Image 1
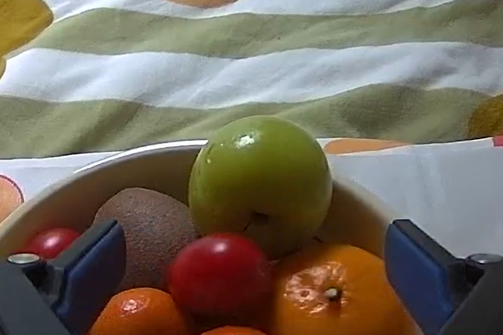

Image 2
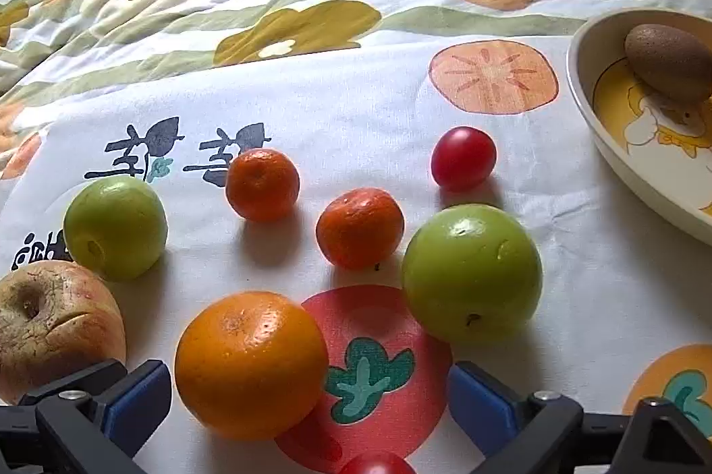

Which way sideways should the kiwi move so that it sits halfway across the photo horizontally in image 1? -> right
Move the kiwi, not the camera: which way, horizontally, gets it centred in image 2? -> left
